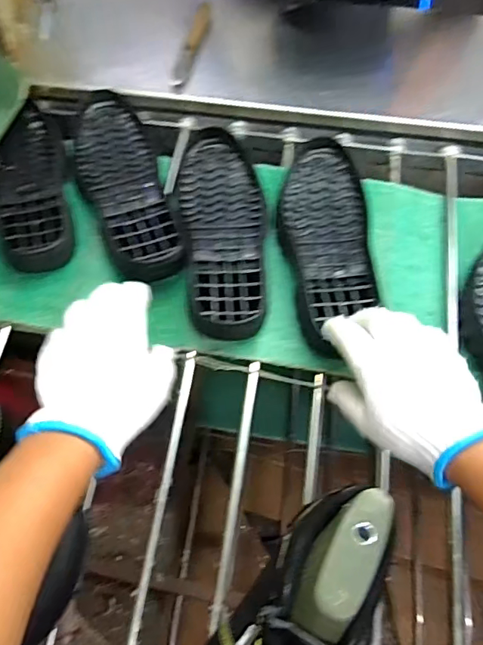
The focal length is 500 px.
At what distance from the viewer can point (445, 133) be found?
28.10 inches

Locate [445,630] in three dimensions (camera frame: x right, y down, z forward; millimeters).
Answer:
(423, 638, 963)

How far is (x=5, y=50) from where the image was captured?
2.326 feet

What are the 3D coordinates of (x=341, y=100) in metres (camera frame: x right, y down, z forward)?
(0.147, -0.324, 0.838)

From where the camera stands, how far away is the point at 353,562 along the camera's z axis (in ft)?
1.084

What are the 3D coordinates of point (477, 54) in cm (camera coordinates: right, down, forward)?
(37.0, -41.1, 90.6)

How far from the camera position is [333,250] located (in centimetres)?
60.0

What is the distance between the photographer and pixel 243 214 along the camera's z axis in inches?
24.69

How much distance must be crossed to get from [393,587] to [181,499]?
0.608 metres

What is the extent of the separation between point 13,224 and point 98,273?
0.108 metres

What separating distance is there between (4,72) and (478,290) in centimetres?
61.3

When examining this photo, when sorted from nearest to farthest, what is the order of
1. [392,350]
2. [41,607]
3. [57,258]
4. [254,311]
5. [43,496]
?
[43,496] < [41,607] < [392,350] < [254,311] < [57,258]

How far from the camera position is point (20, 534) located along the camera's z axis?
0.837ft

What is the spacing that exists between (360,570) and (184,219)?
0.441 metres

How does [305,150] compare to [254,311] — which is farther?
[305,150]

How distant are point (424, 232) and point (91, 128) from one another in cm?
44.0

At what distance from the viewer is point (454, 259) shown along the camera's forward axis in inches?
24.48

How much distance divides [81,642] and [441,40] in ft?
3.502

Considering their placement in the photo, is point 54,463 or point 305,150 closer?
point 54,463

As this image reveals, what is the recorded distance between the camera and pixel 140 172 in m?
0.651

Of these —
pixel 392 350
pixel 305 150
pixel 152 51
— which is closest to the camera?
pixel 392 350

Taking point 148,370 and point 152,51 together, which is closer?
point 148,370

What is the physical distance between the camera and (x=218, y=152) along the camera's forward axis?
67.3cm
